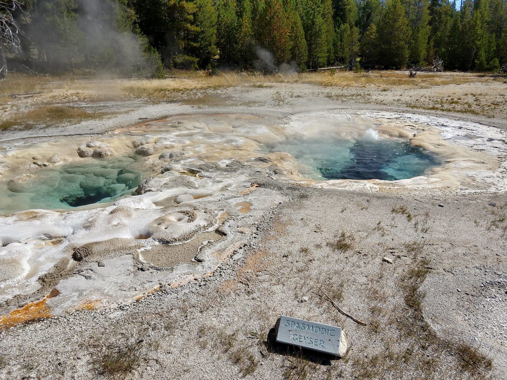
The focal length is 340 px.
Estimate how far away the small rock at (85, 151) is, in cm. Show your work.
Opposite edges: (77, 150), (93, 150)
Real size: about 41.6 cm
Size in the image = 93 - 77 = 16 px
Distance from the camera = focal length * real size / size in the image = 340 * 41.6 / 16 = 884.0 cm
